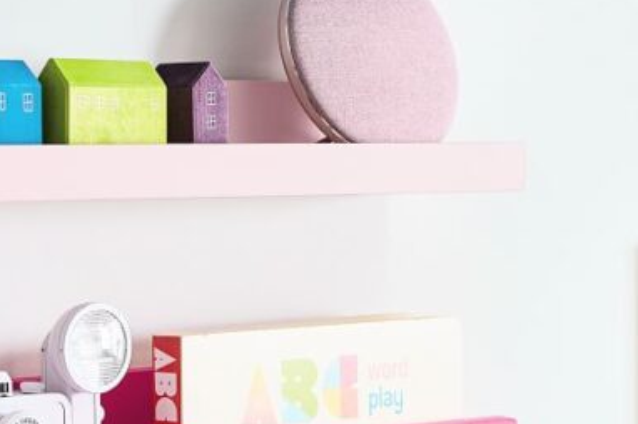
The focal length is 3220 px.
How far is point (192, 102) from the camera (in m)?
2.961
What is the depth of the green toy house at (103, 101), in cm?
287.5
